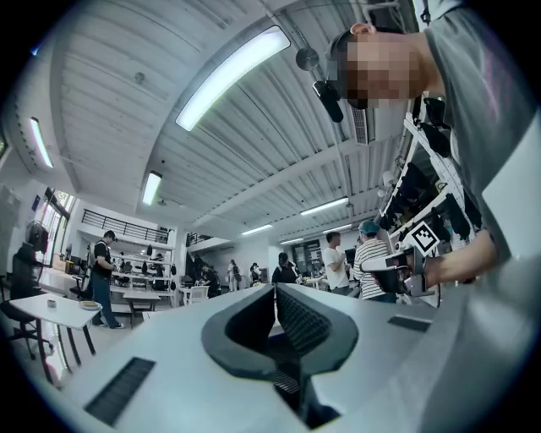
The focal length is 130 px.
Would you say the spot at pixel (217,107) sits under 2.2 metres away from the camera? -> Yes.
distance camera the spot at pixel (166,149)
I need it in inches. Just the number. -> 57.1
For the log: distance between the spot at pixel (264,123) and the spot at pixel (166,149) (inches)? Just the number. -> 59.5
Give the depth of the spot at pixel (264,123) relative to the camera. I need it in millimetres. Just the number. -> 1402
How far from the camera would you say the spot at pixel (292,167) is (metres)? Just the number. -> 2.085
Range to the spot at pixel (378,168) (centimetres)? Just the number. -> 218.2
